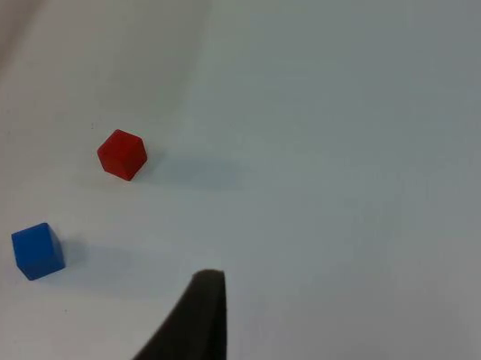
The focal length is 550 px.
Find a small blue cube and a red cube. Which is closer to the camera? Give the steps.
Small blue cube: at (38, 250), depth: about 41.6 cm
Red cube: at (122, 155), depth: about 47.7 cm
Compare the depths: 41.6 < 47.7
Answer: small blue cube
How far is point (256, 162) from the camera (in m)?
0.50
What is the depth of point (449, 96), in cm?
55.0
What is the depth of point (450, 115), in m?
0.53
